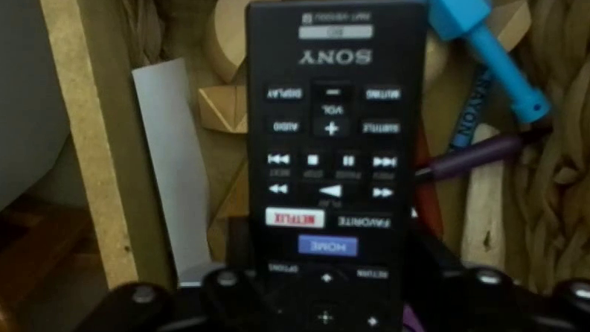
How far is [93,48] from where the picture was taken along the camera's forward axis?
6.40 inches

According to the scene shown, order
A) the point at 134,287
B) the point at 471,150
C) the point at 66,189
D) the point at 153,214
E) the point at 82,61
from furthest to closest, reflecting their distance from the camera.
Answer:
the point at 66,189
the point at 471,150
the point at 153,214
the point at 82,61
the point at 134,287

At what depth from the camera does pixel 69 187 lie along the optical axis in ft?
2.866

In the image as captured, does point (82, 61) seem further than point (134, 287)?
Yes

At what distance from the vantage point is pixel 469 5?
226 millimetres

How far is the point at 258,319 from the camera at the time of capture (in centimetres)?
10.1

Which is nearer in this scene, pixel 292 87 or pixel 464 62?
pixel 292 87

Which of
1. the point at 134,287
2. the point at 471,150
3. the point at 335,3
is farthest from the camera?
the point at 471,150

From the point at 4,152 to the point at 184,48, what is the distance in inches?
16.21

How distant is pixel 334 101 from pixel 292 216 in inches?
1.32

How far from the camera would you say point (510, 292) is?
0.411 ft

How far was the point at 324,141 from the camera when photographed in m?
0.144

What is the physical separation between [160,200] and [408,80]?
0.113 meters

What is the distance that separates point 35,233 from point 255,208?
704 millimetres

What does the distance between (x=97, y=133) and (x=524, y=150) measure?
195mm

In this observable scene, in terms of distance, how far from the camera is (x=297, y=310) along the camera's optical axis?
159mm

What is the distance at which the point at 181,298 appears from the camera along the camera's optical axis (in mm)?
123

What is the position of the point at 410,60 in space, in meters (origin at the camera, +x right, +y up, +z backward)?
(0.027, 0.025, -0.137)

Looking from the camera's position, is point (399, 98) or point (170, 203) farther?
point (170, 203)

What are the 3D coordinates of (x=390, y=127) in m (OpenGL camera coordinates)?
(0.024, 0.010, -0.142)

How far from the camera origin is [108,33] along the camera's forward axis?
0.588 ft

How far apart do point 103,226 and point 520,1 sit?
0.194 meters

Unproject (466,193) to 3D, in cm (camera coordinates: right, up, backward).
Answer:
(8.4, -1.4, -28.5)
